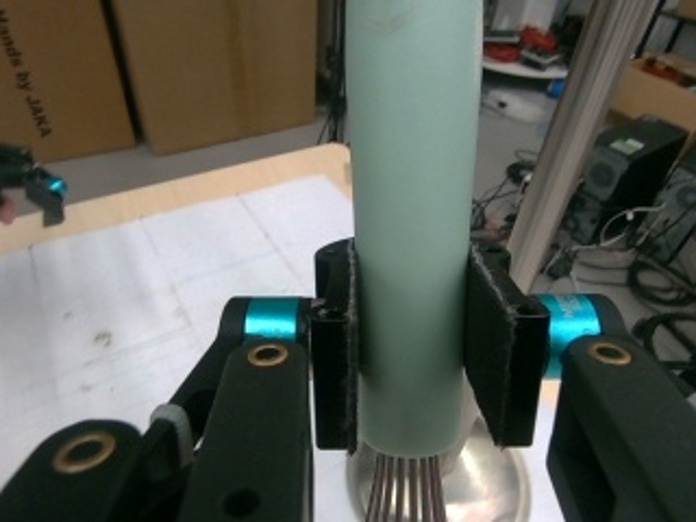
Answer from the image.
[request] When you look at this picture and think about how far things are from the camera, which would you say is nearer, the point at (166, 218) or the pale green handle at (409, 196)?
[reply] The pale green handle at (409, 196)
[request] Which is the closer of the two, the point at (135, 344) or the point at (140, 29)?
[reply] The point at (135, 344)
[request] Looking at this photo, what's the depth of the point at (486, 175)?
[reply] Roughly 2.10 metres
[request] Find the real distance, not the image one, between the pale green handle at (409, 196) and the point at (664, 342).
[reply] Roughly 1.58 metres
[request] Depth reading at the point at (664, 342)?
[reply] Roughly 1.34 metres
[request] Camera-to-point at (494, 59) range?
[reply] Roughly 2.77 metres
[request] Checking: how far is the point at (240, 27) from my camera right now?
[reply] Roughly 1.80 metres
